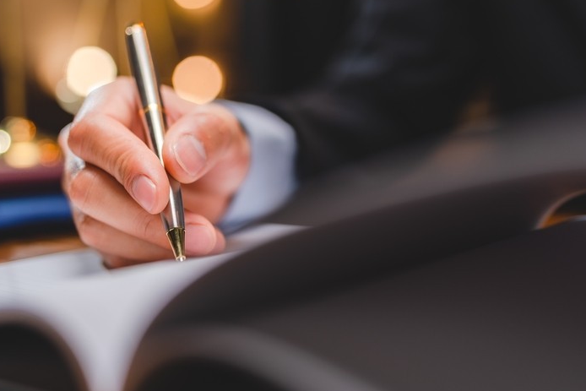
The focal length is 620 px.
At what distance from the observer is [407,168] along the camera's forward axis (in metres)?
0.31

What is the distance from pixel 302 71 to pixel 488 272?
2391mm

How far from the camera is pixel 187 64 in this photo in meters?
2.47

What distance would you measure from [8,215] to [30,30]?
1.87 meters

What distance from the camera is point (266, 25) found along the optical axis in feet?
7.80

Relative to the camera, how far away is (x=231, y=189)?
13.2 inches

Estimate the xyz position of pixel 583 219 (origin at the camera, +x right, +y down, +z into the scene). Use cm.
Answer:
(11, 1, 24)

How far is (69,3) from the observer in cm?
218

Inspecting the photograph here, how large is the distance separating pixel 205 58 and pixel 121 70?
0.34m

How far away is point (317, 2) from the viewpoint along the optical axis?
2357 millimetres

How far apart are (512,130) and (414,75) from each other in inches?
18.4

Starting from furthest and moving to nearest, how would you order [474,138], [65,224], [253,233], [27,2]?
[27,2]
[65,224]
[474,138]
[253,233]

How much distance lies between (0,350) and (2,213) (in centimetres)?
26

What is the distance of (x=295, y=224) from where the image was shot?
0.66ft

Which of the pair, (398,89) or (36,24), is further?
(36,24)

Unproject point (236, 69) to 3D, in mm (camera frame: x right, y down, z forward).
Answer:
(-225, -503, 2500)

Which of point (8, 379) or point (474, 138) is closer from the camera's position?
point (8, 379)

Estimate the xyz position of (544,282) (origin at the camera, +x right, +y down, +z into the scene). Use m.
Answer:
(0.08, 0.03, 0.21)

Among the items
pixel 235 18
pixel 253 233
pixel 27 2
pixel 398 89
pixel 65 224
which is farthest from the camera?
pixel 235 18

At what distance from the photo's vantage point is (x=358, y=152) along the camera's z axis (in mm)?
604

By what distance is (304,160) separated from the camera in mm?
468

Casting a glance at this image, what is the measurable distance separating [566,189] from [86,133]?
190 millimetres

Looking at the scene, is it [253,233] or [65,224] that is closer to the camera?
[253,233]
